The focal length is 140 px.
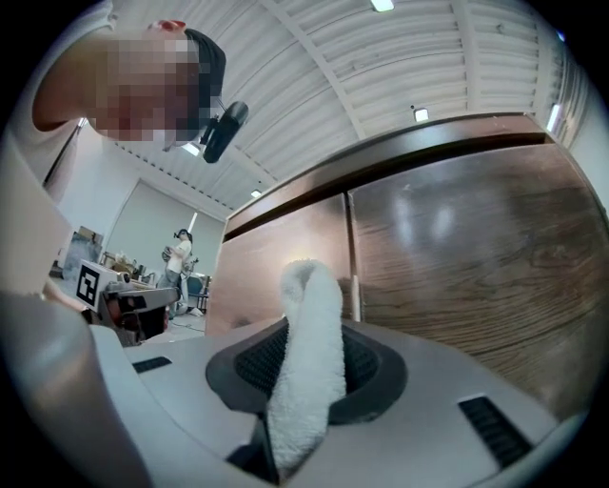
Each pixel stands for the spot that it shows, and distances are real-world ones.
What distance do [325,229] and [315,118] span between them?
8.195 feet

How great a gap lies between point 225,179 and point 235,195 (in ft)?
1.899

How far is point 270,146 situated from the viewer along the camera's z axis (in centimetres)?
223.3

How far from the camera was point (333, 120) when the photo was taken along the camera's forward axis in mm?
1786

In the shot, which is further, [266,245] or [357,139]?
[357,139]

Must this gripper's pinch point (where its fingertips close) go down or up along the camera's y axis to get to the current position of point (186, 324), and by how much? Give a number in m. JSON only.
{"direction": "down", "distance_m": 1.134}

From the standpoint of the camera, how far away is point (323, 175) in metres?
0.211

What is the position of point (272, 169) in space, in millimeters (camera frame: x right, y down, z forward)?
(-760, -1573, 2718)

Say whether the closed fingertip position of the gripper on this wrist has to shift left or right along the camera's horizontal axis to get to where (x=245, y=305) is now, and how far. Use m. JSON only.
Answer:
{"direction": "left", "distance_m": 0.104}

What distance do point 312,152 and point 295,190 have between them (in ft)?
8.681

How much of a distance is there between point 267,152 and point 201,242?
2.978 metres

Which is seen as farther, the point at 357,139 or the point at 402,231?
the point at 357,139

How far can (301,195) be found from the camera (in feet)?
0.748

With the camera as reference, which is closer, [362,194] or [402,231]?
[402,231]

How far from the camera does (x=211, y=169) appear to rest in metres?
2.610

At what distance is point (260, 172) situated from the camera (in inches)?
104.37

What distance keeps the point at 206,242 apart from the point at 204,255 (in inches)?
15.38

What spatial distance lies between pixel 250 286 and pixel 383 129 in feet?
9.217

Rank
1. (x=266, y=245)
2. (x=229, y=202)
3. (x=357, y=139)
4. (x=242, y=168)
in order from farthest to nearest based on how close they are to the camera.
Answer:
(x=229, y=202)
(x=242, y=168)
(x=357, y=139)
(x=266, y=245)

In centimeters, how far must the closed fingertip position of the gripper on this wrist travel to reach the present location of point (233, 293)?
21.0

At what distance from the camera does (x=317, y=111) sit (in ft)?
5.506

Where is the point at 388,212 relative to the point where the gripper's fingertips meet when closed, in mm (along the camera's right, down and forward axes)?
(90, -88, 31)

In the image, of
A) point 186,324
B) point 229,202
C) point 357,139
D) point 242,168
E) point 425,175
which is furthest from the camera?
point 229,202

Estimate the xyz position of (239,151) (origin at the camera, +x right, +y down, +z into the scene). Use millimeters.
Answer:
(-1311, -1763, 2251)

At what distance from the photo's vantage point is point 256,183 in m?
3.100

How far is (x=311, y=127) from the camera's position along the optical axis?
191.4cm

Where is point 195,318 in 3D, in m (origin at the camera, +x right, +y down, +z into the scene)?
(-2.131, 1.374, 2.100)
